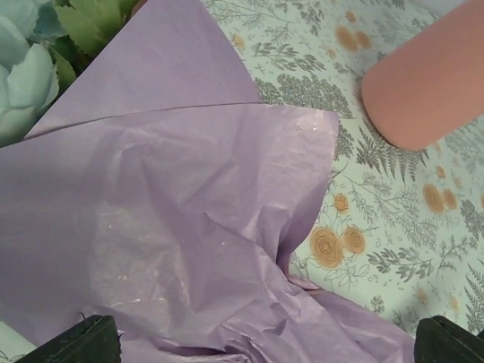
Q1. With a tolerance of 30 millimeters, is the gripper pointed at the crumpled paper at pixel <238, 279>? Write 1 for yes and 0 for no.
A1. 0

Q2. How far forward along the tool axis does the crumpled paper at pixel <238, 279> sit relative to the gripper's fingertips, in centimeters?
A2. 10.7

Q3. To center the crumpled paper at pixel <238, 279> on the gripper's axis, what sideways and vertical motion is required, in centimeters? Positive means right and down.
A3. (-1.6, 6.3)

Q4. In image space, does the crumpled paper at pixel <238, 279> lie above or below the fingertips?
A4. above

